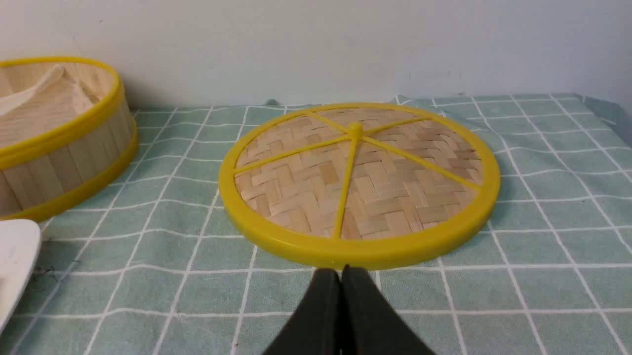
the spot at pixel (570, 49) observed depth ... 51.5 centimetres.
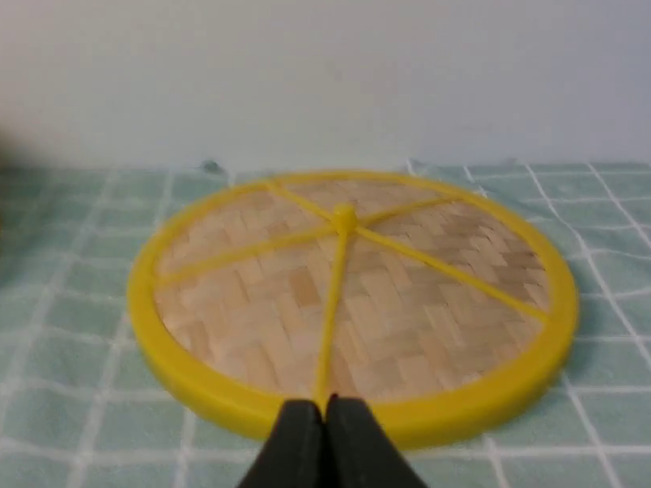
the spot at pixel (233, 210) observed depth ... 45.8 centimetres.
